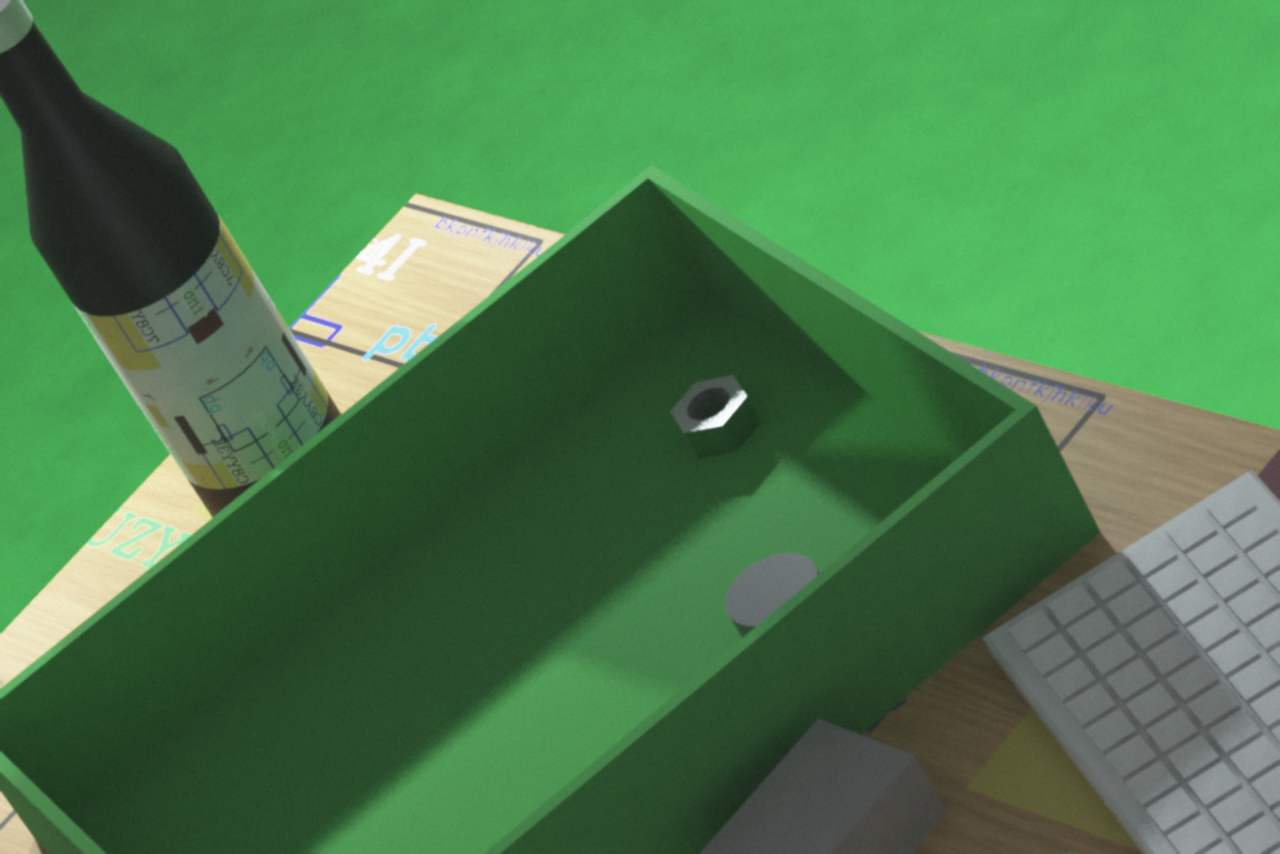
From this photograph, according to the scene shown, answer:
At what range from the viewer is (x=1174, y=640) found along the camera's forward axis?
6.844 ft

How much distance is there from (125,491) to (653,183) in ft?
4.545

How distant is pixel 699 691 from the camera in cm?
209.4

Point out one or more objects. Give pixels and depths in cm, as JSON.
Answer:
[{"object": "bottle", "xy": [157, 278], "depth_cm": 230.4}]

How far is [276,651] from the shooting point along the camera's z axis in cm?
234.2

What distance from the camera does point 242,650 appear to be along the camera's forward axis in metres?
2.336

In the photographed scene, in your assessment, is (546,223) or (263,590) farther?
(546,223)

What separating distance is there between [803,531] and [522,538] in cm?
14.4

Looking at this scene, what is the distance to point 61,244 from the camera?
2296 mm

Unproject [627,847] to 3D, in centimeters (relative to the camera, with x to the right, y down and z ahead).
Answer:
(-0.5, 16.8, 210.4)

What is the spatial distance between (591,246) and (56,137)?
0.813ft

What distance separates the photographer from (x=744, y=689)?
210.6 centimetres

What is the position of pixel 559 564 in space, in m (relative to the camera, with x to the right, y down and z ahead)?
(-0.035, 0.060, 2.304)

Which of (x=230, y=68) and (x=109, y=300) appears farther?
(x=230, y=68)

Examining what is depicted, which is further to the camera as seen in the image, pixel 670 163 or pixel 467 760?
pixel 670 163

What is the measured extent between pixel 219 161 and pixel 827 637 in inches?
74.12

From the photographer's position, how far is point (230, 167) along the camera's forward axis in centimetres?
392.7

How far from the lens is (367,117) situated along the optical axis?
3.899 meters
